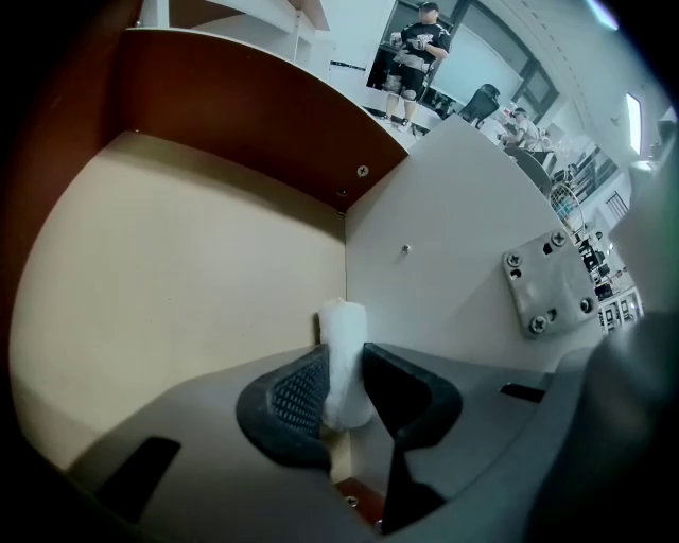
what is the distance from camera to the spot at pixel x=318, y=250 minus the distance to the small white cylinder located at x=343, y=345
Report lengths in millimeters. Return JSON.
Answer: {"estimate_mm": 41}
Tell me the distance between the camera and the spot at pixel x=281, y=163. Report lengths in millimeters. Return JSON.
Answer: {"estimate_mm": 128}
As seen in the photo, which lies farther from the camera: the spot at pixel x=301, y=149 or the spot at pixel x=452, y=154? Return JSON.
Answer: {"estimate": "spot at pixel x=301, y=149"}
